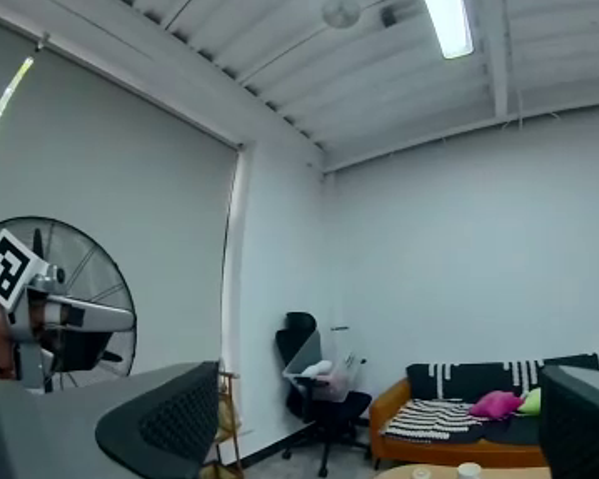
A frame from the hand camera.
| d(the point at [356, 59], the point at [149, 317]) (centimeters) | 228.2 |
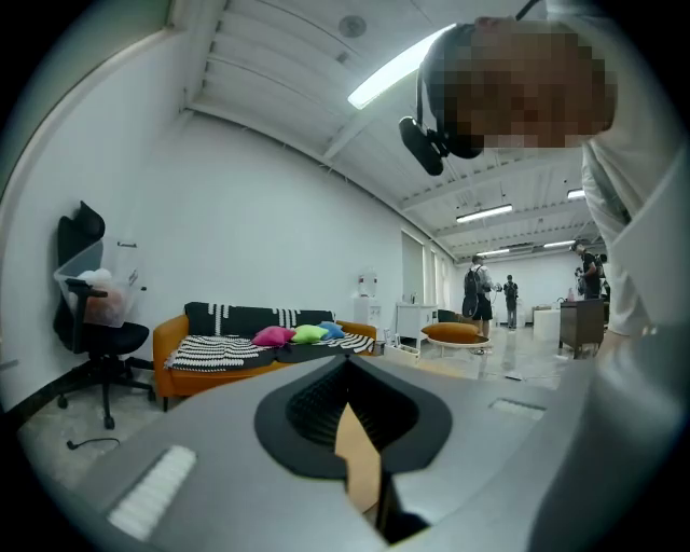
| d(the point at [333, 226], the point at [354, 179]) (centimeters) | 91.7 |
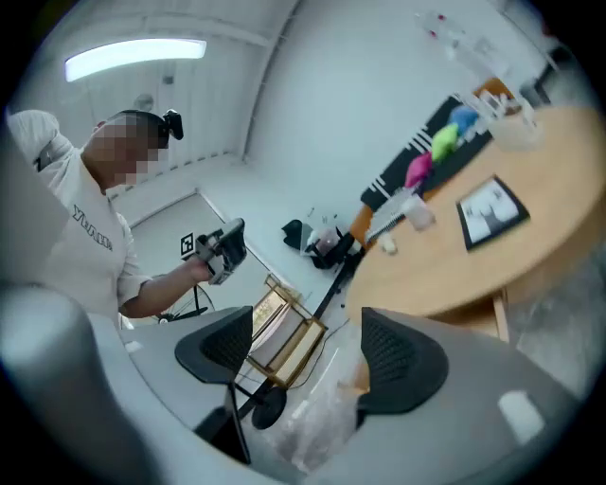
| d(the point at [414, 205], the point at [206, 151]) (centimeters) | 279.8 |
